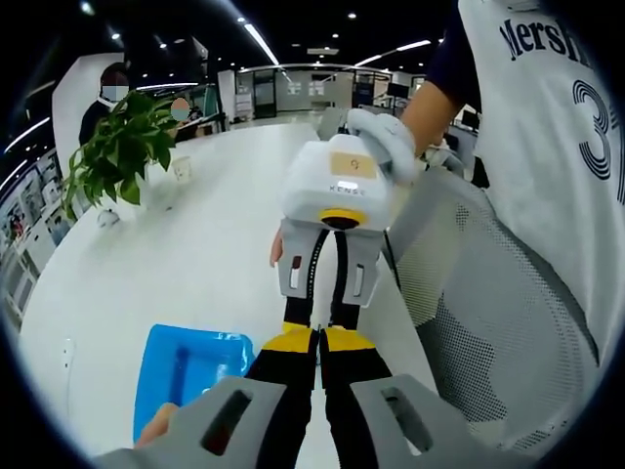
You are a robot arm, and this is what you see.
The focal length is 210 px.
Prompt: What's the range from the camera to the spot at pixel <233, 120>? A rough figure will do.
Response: 5.00 meters.

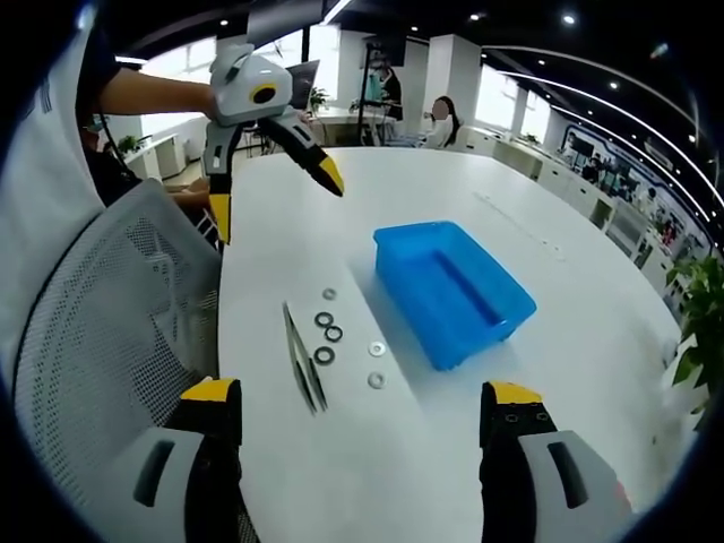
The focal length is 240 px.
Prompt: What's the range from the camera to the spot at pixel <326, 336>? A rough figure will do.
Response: 0.22 meters.

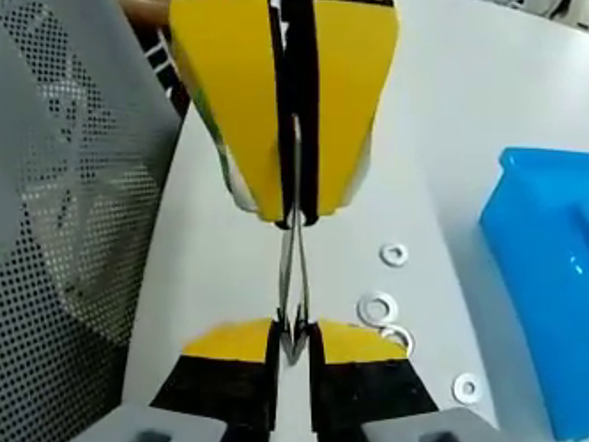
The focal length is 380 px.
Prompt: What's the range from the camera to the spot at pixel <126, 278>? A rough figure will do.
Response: 0.21 meters.

